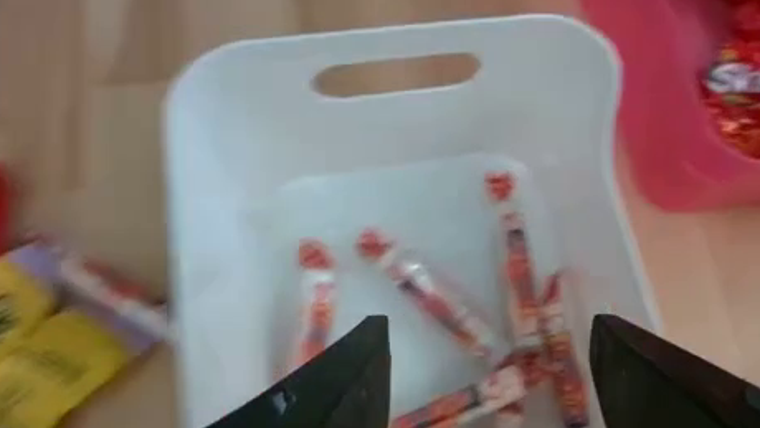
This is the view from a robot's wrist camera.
The displacement from the fingertips to the white bin at column 298, row 164 in the end-effector frame is 2.9 inches to the left, 0.5 inches up and 4.7 inches forward.
The distance separating the red-and-white candy stick at column 422, row 288 from the fingertips is 4.1 inches.
